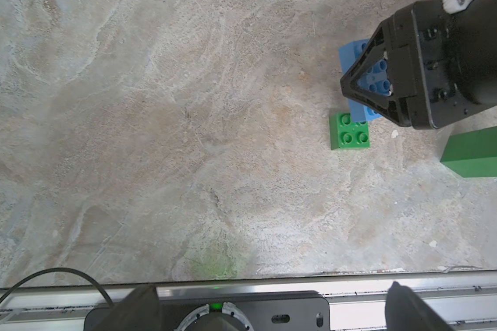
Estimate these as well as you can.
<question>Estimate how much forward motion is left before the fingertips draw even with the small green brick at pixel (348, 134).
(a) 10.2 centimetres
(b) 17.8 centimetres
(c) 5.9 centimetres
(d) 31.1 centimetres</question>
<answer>b</answer>
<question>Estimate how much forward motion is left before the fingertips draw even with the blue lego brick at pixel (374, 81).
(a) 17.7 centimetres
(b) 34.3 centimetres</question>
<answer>a</answer>
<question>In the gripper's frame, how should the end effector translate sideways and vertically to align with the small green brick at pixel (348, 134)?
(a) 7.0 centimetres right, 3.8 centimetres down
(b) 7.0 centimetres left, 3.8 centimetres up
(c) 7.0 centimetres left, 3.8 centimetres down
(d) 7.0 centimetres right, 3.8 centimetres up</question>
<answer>a</answer>
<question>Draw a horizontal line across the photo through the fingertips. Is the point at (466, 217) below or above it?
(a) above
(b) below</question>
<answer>a</answer>
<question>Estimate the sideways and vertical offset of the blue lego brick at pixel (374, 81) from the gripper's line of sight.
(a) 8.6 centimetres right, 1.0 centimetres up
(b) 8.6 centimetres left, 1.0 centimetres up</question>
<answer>a</answer>
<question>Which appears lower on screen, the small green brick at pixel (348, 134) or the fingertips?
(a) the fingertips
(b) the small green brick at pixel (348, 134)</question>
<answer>a</answer>
